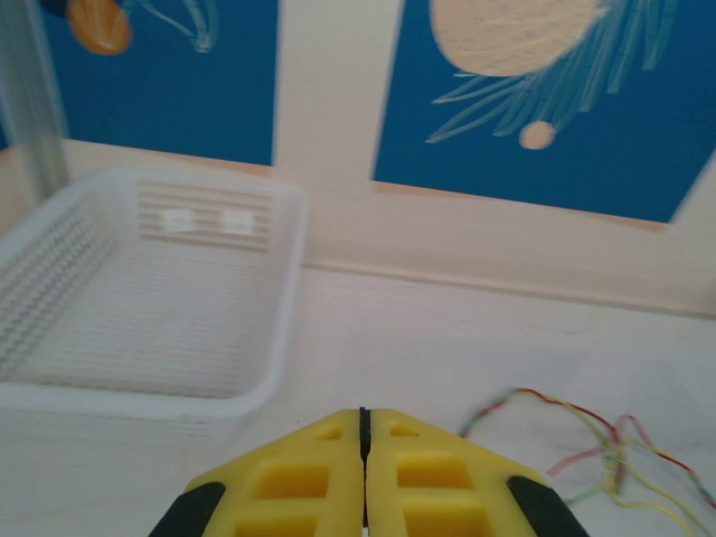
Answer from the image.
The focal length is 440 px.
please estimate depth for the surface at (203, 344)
Looks like 453 millimetres.

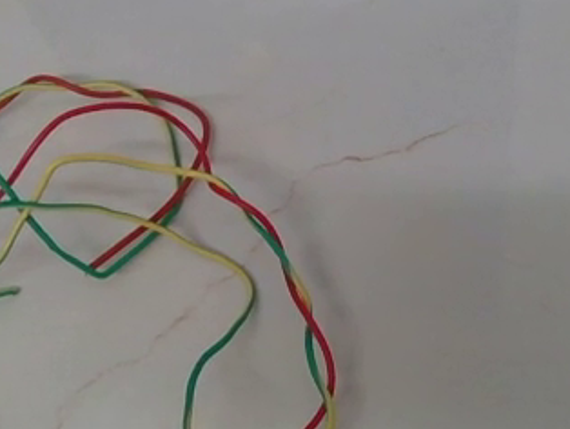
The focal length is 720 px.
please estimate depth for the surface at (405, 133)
Looks like 302 millimetres.

